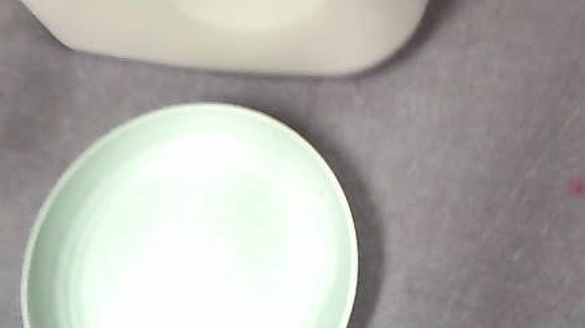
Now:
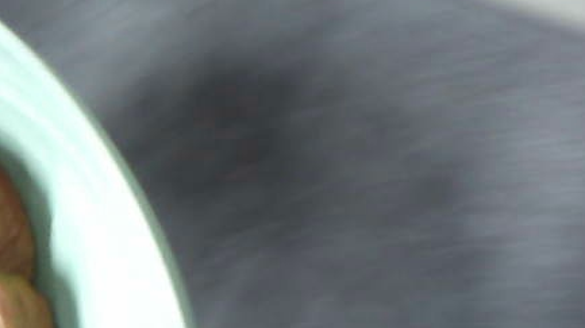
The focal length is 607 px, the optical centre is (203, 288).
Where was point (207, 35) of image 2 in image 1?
[12, 97]
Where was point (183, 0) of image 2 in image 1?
out of view
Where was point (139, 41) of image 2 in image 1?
out of view
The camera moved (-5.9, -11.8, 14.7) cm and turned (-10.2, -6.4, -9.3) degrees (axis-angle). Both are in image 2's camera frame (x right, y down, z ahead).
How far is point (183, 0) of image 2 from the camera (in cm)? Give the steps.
In image 1: out of view, so can't triangulate
Depth ≈ 27.2 cm
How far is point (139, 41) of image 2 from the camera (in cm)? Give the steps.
In image 1: out of view, so can't triangulate
Depth ≈ 27.9 cm
